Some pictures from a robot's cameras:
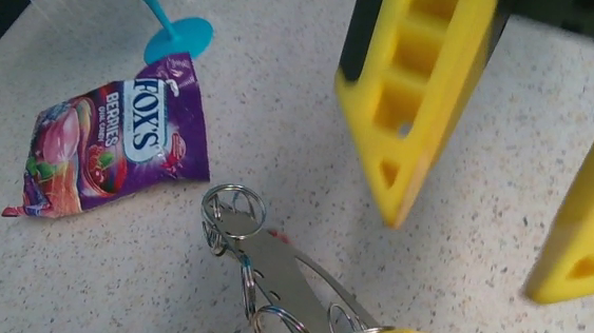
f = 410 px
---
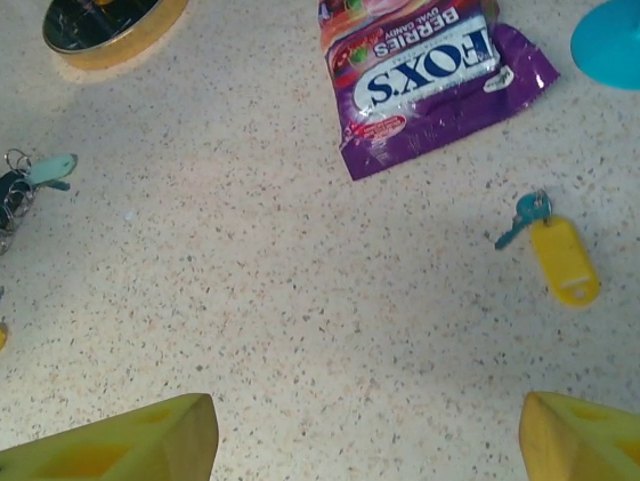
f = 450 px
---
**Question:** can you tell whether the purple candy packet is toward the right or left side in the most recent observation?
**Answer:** right

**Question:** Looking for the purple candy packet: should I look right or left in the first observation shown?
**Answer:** left

